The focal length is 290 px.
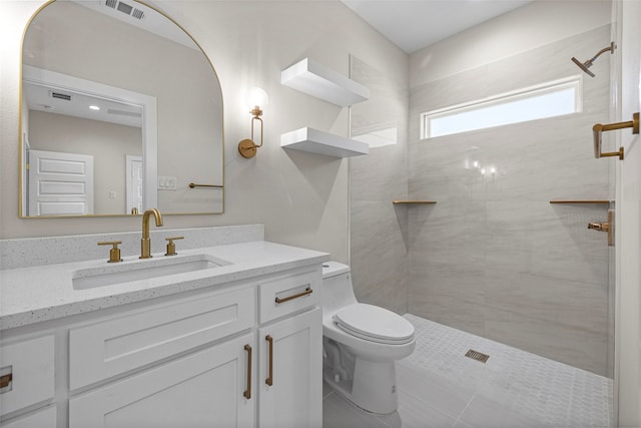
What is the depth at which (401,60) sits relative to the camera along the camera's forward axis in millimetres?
2852

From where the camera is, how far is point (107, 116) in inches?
48.9

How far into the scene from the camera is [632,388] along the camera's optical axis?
2.41 feet

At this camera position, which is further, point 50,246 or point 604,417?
point 604,417

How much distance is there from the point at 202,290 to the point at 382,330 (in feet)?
3.30

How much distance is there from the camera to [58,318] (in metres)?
0.66

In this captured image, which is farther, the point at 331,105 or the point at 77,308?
the point at 331,105

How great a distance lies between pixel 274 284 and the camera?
1092mm

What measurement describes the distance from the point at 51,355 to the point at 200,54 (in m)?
1.41

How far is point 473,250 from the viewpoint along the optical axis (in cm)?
251

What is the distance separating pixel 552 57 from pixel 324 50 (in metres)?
1.68

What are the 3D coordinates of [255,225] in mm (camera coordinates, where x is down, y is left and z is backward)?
(65, 383, -1717)

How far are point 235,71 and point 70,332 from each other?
145 cm

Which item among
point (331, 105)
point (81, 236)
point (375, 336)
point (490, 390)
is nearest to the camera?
point (81, 236)

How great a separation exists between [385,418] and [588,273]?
171cm

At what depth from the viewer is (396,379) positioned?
68.2 inches

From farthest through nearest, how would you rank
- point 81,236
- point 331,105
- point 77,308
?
1. point 331,105
2. point 81,236
3. point 77,308

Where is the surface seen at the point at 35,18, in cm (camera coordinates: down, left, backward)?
(-73, 107, -109)

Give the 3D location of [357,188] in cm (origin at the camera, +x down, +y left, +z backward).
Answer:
(-21, -30, -238)

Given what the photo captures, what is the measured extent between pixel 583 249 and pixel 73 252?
9.58ft

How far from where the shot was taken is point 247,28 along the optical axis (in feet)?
5.56

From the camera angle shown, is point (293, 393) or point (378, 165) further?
point (378, 165)

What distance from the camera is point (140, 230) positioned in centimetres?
133
